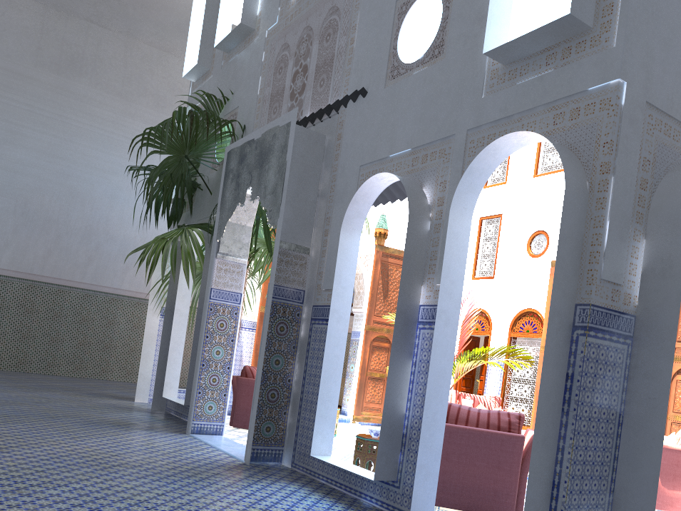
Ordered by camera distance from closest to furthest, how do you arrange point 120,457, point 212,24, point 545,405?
point 545,405 < point 120,457 < point 212,24

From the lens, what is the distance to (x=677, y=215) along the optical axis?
2550 millimetres

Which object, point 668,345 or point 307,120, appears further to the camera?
point 307,120

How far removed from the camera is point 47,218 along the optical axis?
918 cm

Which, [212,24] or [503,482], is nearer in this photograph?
[503,482]

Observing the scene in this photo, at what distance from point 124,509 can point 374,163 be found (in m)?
2.43

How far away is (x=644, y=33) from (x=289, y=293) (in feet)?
8.31

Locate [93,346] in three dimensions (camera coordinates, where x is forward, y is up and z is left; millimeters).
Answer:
(9340, -1369, 3724)

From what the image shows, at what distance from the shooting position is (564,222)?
2.47m

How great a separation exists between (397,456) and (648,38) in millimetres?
2179

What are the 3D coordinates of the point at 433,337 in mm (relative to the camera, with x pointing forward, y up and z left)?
(2924, -385, -441)

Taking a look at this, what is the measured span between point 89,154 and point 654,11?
27.9 feet

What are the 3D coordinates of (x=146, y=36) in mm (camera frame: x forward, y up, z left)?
(9931, 3227, 2895)

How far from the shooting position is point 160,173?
614 centimetres

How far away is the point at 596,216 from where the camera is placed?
2504 mm

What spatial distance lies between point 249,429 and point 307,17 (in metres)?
3.21

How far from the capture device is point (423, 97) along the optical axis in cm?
364

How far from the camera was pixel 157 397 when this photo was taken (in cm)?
635

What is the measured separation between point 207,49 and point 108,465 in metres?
4.97

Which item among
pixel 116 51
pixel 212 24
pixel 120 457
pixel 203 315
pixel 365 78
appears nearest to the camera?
pixel 120 457

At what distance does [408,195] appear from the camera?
335cm

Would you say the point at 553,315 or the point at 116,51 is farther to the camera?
the point at 116,51

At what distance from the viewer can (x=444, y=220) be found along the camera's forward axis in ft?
10.7
